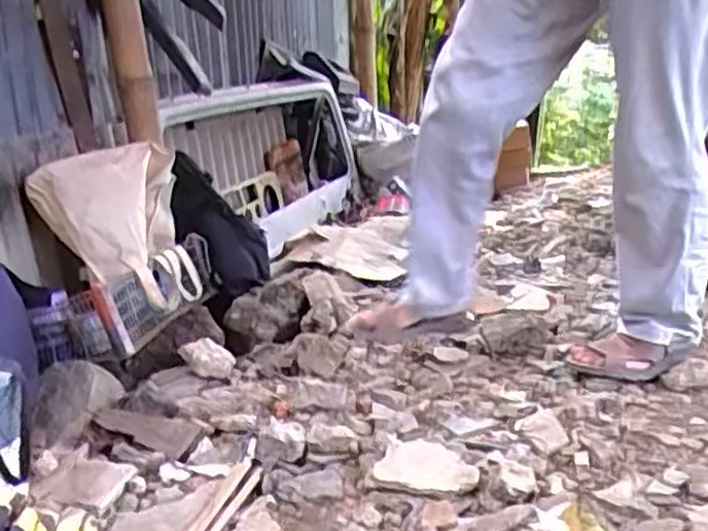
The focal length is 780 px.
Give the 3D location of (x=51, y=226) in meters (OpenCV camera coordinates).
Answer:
(-0.579, -0.074, 1.525)

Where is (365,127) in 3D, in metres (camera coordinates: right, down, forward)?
(0.042, -0.483, 2.713)

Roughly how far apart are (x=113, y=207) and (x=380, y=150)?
1.320 m

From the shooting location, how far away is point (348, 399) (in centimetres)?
139.4

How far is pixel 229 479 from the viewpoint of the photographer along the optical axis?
119.4 centimetres

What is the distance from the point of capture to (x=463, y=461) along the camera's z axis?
46.21 inches

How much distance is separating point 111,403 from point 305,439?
15.26 inches

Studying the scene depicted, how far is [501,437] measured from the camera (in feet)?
4.176

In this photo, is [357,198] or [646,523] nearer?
[646,523]

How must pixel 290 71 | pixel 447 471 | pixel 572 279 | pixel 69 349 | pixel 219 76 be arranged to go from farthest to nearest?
pixel 290 71
pixel 219 76
pixel 572 279
pixel 69 349
pixel 447 471

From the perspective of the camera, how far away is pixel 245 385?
1489 millimetres

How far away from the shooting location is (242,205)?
90.50 inches

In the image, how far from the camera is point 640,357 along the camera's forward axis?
141.6cm

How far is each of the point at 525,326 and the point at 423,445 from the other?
44.4 cm

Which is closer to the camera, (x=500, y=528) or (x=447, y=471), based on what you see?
(x=500, y=528)

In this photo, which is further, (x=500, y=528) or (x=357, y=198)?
(x=357, y=198)

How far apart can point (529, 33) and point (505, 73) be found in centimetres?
12.9

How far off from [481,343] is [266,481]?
578 millimetres

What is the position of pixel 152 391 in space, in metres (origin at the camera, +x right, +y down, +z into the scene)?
(-0.352, 0.221, 1.382)

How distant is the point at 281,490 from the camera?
115.2 cm

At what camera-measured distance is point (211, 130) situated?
7.320 feet

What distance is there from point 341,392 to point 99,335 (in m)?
0.449

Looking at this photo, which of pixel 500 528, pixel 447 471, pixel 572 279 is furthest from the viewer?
pixel 572 279
